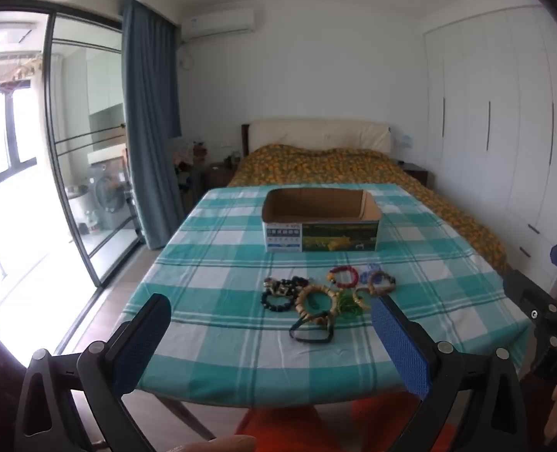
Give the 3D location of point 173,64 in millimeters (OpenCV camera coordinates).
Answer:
(-1217, -1921, 2142)

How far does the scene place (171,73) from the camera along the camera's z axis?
2162 millimetres

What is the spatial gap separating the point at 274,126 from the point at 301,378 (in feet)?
8.416

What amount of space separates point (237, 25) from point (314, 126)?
149.7 cm

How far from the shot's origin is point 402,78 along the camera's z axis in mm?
2264

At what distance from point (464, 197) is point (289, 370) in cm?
266.8

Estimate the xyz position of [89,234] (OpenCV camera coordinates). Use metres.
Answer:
(-2.349, 0.105, 2.288)

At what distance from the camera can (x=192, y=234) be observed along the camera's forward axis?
0.672 m

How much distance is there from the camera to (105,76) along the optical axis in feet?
5.868

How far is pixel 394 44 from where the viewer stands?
2.064 metres

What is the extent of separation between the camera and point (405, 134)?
2587 mm

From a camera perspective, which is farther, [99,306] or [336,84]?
[336,84]

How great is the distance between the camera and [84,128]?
2032mm

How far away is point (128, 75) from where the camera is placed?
1.352 meters

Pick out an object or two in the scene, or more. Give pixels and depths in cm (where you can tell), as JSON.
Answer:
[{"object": "open cardboard box", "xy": [321, 224], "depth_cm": 53.2}, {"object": "red bead bracelet", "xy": [344, 276]}, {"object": "dark watch strap", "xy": [311, 331], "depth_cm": 36.2}, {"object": "teal-checked cloth", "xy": [211, 266], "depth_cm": 53.3}, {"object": "wooden bead bracelet", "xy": [313, 301]}]

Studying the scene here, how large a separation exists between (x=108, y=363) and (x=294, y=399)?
0.966 ft

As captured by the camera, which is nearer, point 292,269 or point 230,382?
point 230,382

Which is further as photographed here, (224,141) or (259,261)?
(224,141)
